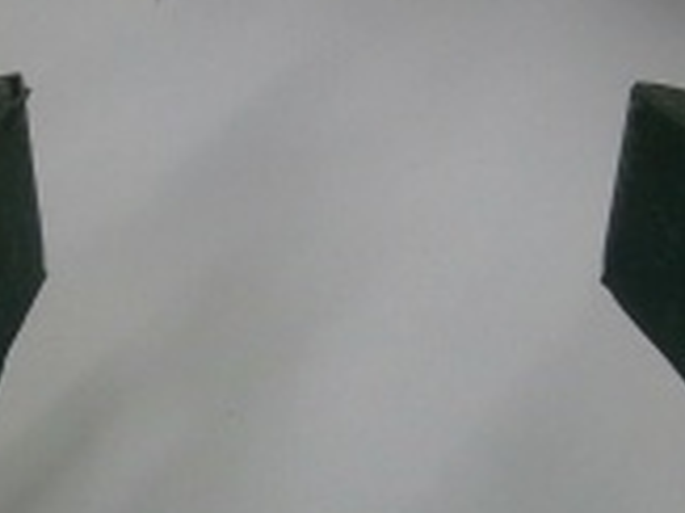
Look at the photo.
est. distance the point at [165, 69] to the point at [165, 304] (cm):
4.9
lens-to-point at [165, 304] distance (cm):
15.9
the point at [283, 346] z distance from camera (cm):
16.3
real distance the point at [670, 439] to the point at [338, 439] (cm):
6.5
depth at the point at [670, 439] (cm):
18.0
